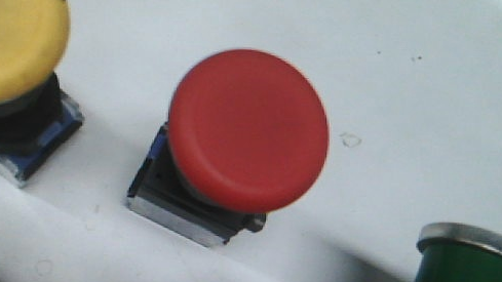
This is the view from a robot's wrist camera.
The red button at pixel (249, 124) measures 1.5 in across.
The red button at pixel (249, 124) has a depth from the camera of 4.5 in.
